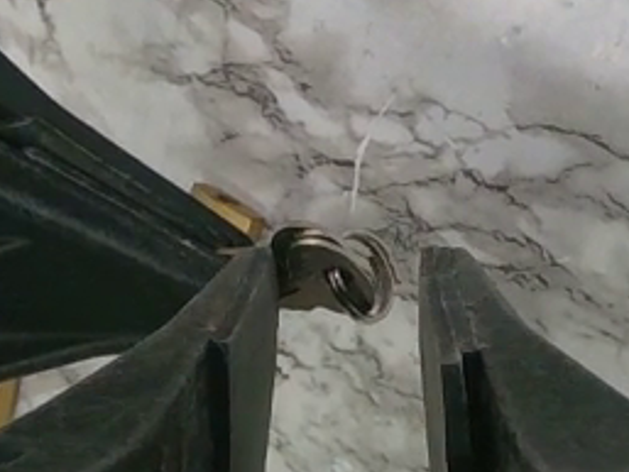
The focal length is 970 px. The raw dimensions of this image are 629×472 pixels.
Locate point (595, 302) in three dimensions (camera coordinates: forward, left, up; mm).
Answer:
(271, -80, -19)

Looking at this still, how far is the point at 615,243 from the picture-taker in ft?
0.879

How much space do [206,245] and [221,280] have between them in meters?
0.032

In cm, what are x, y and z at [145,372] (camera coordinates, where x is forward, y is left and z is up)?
(9.6, 1.6, -1.3)

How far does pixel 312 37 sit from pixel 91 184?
0.186m

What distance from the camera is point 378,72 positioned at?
0.314 m

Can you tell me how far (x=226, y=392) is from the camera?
99 millimetres

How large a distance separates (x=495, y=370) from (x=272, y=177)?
24.9 cm

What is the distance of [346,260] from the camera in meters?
0.150

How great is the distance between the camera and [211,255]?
0.156 m

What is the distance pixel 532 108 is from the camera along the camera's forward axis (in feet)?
0.928

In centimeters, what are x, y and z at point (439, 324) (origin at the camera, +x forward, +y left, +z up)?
(10.9, -1.4, -1.0)

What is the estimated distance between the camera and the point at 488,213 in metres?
0.290

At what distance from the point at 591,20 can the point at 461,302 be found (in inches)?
7.28

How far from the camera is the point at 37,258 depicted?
160 millimetres

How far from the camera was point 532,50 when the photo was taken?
11.15 inches
